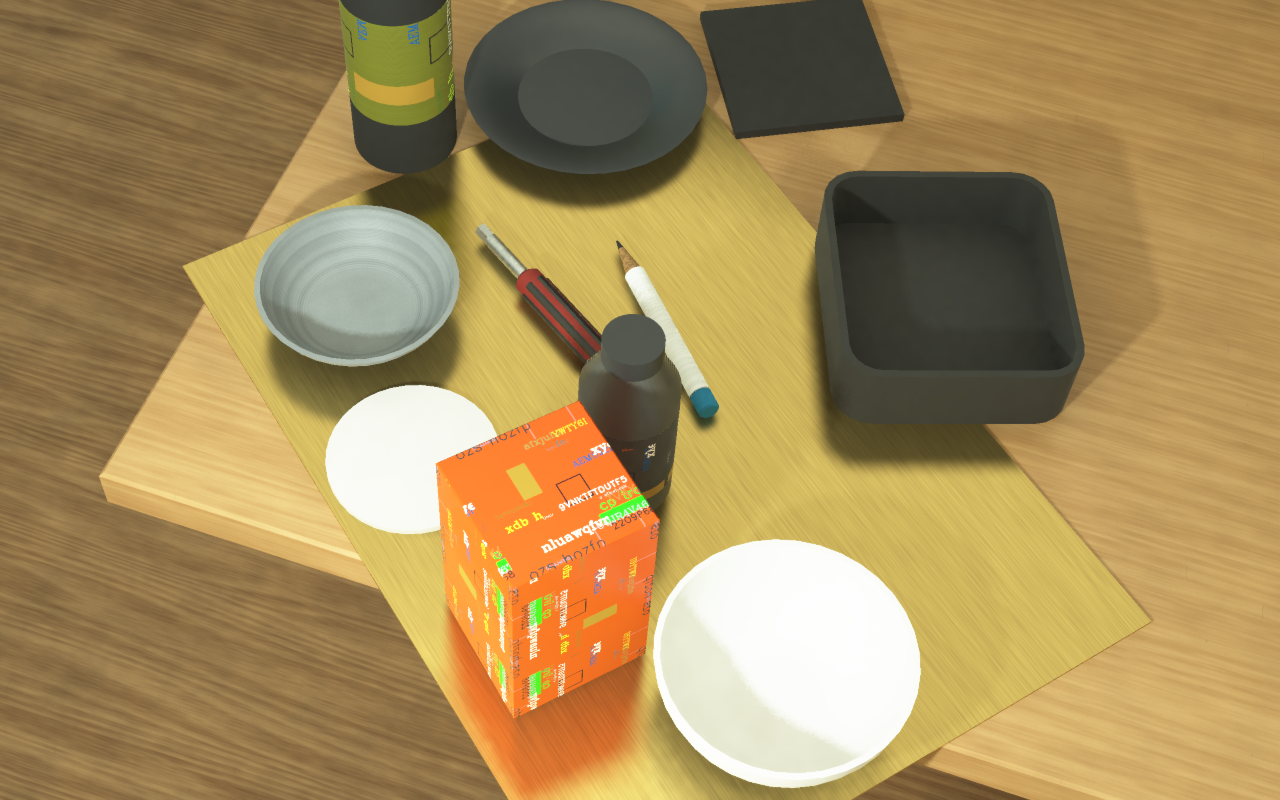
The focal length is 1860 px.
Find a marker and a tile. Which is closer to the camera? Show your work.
Marker: at (674, 338), depth ≈ 99.9 cm
Tile: at (800, 67), depth ≈ 113.3 cm
Comparison: 99.9 < 113.3
Closer to the camera: marker
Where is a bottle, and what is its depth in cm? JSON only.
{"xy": [635, 401], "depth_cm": 87.3}
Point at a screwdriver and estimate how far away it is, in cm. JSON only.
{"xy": [547, 300], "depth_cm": 100.4}
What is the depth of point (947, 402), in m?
0.97
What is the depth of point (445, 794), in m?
1.51
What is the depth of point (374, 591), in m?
1.61
